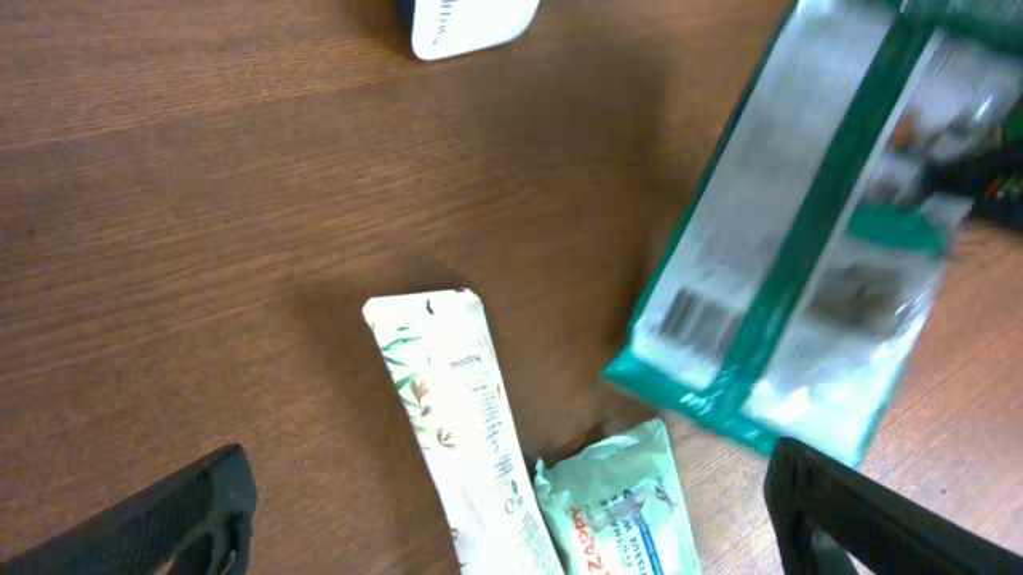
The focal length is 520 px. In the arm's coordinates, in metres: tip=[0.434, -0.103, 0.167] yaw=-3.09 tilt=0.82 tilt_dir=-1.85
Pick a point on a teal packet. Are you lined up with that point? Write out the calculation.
Teal packet: pixel (784, 309)
Going straight down, the gripper lands at: (393, 459)
Error right in the picture ≈ 0.188 m
Error up in the picture ≈ 0.076 m
Picture right, in the arm's axes = (cos(yaw), sin(yaw)) = (cos(-3.09), sin(-3.09)) = (-0.999, -0.052)
Picture up, in the arm's axes = (-sin(yaw), cos(yaw)) = (0.052, -0.999)
Move = error right * picture right + error up * picture up = 0.188 * (-0.999, -0.052) + 0.076 * (0.052, -0.999) = (-0.184, -0.086) m
Goal = tip + move = (0.434, -0.103) + (-0.184, -0.086) = (0.250, -0.189) m
Length of the move = sqrt((-0.184)^2 + (-0.086)^2) = 0.203 m
Lined up (within 0.02 m)? 0.203 >= 0.02, so no
